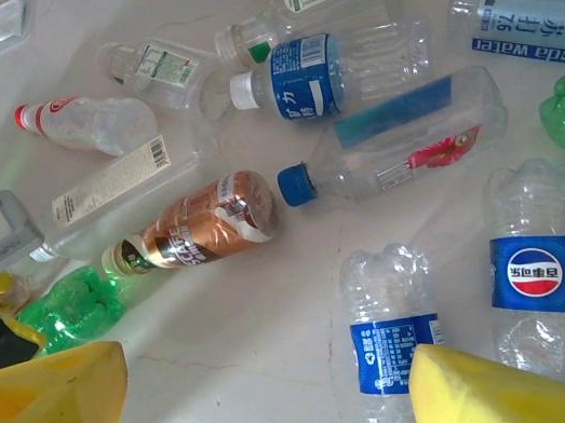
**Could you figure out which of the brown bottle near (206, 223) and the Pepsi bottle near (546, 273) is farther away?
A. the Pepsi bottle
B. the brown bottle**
B

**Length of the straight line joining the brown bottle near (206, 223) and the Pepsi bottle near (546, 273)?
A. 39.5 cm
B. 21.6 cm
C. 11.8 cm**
B

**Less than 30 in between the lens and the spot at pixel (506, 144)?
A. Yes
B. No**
A

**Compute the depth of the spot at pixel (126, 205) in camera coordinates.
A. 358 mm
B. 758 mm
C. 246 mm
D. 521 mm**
A

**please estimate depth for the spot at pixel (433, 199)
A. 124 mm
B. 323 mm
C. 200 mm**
B

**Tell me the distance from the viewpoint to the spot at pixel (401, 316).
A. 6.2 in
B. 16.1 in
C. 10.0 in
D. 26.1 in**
C

